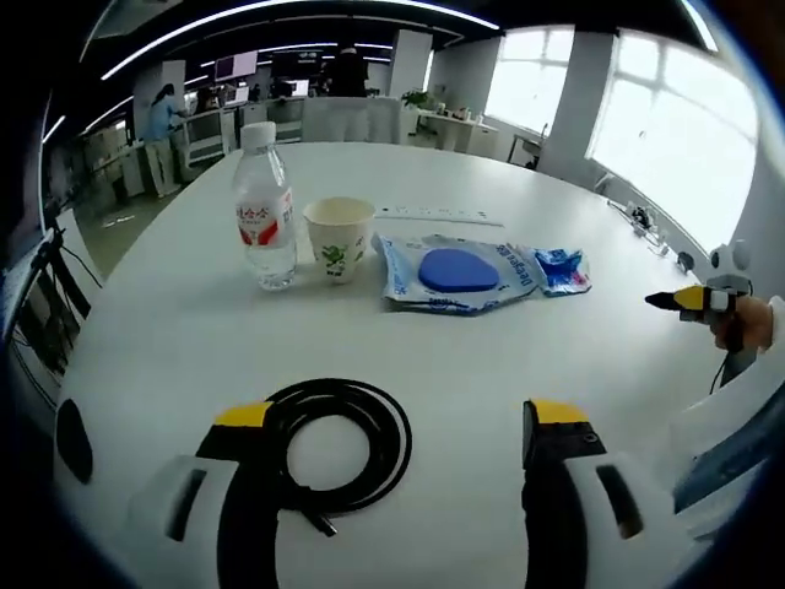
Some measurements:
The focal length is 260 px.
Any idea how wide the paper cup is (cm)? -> My estimate is 5.9cm.
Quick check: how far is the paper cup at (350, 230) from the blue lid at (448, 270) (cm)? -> It's about 13.7cm.
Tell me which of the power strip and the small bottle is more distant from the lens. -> That's the power strip.
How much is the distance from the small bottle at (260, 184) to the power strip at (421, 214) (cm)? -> approx 30.6cm
